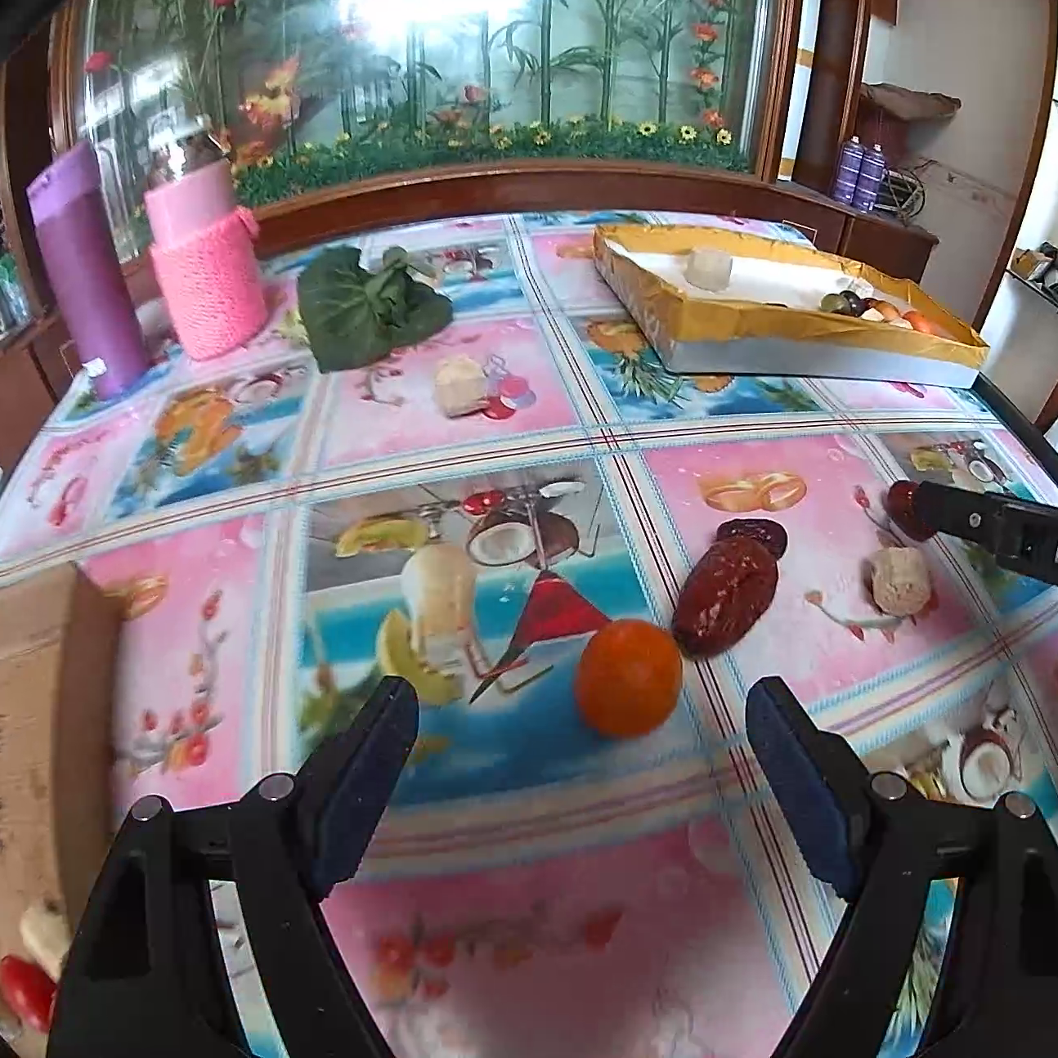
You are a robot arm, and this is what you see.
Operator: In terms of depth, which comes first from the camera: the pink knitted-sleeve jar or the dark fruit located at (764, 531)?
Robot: the dark fruit
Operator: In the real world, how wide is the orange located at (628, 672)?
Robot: approx. 2.8 centimeters
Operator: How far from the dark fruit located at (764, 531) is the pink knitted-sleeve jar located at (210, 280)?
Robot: approx. 37.9 centimeters
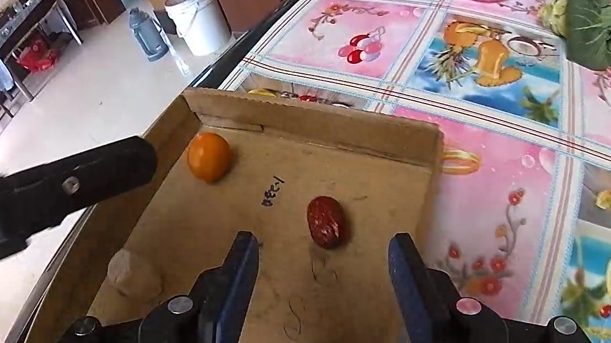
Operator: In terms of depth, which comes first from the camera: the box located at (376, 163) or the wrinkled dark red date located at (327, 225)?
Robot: the wrinkled dark red date
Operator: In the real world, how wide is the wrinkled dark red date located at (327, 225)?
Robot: approx. 2.1 centimeters
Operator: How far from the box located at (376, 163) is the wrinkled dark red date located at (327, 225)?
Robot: approx. 5.9 centimeters
